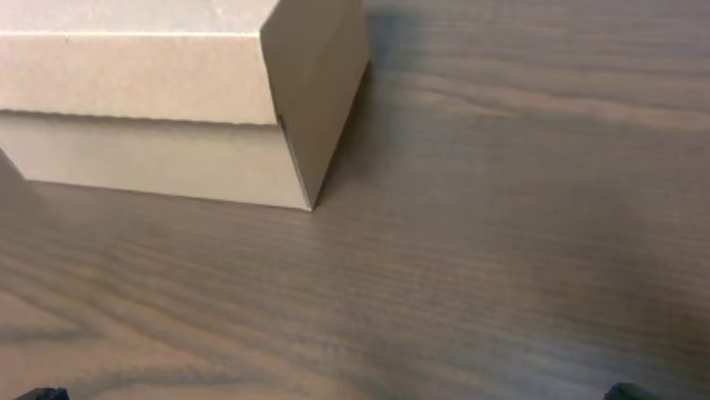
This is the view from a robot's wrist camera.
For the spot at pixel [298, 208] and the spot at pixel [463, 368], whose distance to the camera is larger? spot at pixel [298, 208]
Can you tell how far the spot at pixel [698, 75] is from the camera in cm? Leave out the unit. 31.2
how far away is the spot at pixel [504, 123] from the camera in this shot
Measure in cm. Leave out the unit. 30.8
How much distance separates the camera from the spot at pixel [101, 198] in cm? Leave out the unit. 31.3
